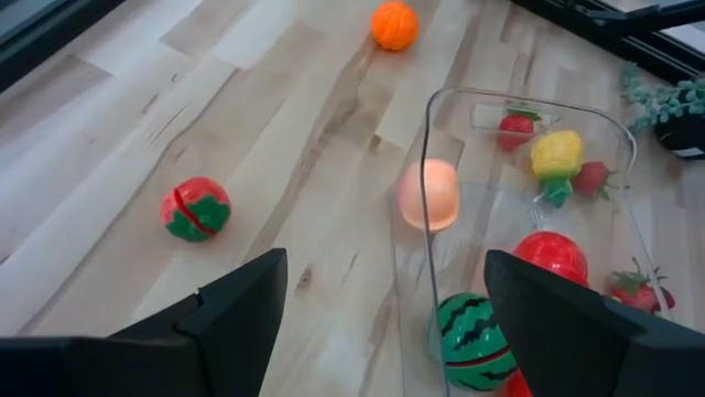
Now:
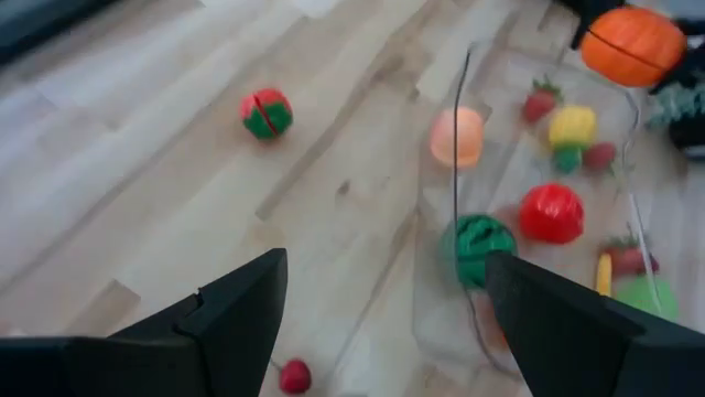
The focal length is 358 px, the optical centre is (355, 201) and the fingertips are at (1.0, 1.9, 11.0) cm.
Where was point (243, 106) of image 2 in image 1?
[163, 208]
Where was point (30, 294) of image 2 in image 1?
out of view
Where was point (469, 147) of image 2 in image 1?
[442, 209]
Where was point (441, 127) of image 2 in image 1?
[408, 188]
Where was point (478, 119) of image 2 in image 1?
[450, 170]
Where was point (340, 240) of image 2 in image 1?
[307, 349]
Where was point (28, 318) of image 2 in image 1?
out of view
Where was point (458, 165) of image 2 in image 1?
[433, 231]
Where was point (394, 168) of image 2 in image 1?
[362, 239]
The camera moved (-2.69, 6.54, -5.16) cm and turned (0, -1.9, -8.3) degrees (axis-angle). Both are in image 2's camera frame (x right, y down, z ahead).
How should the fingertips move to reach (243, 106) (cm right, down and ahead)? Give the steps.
In image 1: (163, 208)
Lens distortion: small
Corrected for the turn = (163, 208) rotated by (0, 1.9, 8.3) degrees = (179, 181)
Shift in y = 181 - 106 = 75 px
Pixels from centre = 181 - 201 = -20 px
Depth = (focal length * move down - pixels from centre * move ahead) / shift = (358 * 6.54 - (-20) * (-5.16)) / 75 = (2341.32 - 103.2) / 75 = 2238.12 / 75 = 29.8 cm
Right of the camera = (x - centre x) * depth / focal length = (243 - 355) * 29.8 / 358 = -9.3 cm
Down from the camera = (y - centre y) * depth / focal length = (106 - 201) * 29.8 / 358 = -7.9 cm
From the fingertips = (right, down, depth) - fingertips = (-9.3, -7.9, 29.8) - (1.0, 1.9, 11.0) = (-10.3, -9.8, 18.8) cm
Is that point where the fingertips would close? no
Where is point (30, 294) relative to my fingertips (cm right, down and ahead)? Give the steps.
In image 1: out of view, so can't triangulate
Estimated depth ~ 23.4 cm
Right of the camera ~ -21.6 cm
Down from the camera ~ 6.2 cm
From the fingertips = (right, down, depth) - fingertips = (-21.6, 6.2, 23.4) - (1.0, 1.9, 11.0) = (-22.6, 4.3, 12.4) cm
Is that point where the fingertips would close? no
